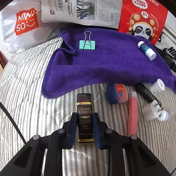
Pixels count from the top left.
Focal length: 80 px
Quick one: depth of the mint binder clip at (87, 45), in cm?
I'd say 20.1 cm.

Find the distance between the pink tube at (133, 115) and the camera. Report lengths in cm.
Roughly 11.4 cm.

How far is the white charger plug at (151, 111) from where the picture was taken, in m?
Depth: 0.107 m.

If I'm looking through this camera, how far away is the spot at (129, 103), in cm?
It's 13.3 cm away.

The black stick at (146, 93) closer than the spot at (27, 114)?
nope

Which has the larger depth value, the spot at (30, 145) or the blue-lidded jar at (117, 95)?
The blue-lidded jar at (117, 95) is further.

